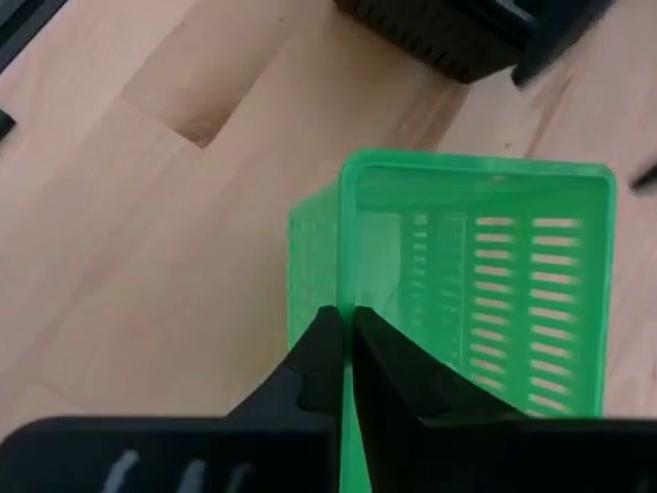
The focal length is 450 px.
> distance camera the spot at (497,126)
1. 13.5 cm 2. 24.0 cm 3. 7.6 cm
2.
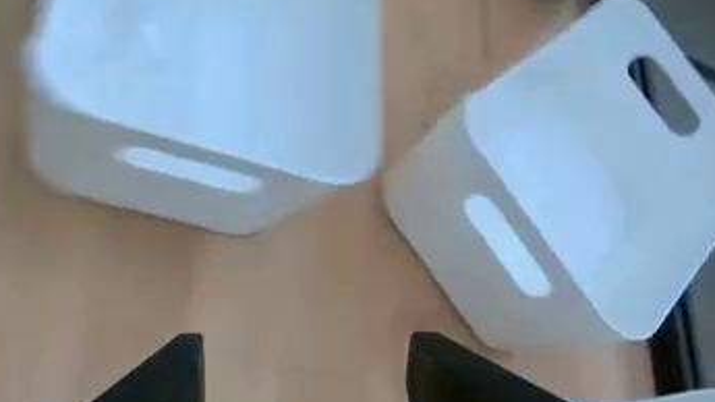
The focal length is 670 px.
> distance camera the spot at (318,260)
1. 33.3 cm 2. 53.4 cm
1.
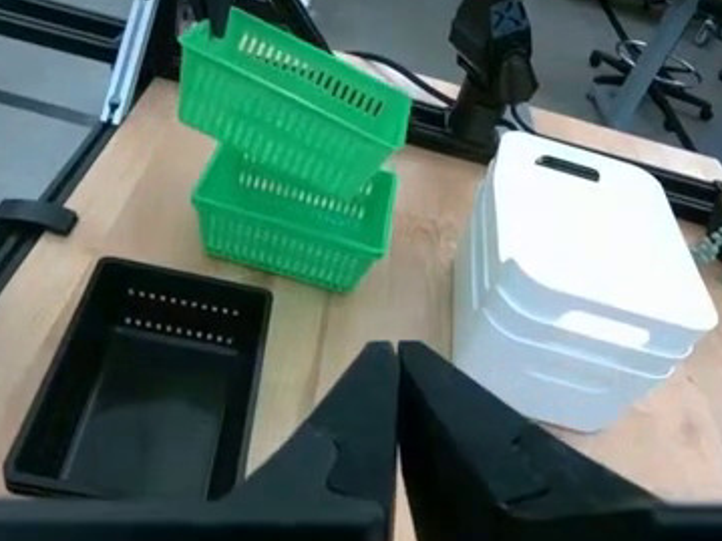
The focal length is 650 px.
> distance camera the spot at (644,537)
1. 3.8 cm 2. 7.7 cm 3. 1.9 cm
1.
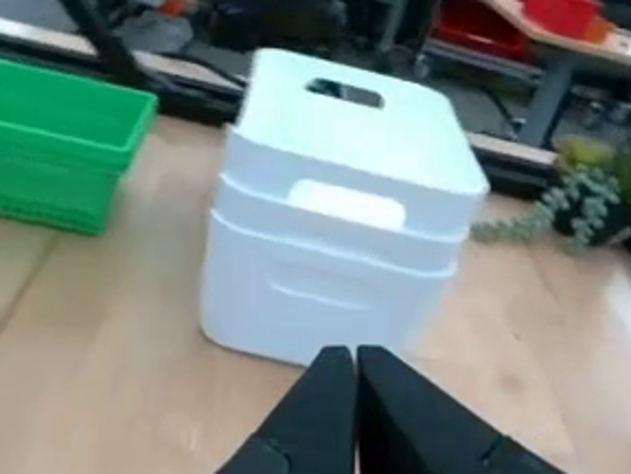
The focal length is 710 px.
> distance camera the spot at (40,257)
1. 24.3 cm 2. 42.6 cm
2.
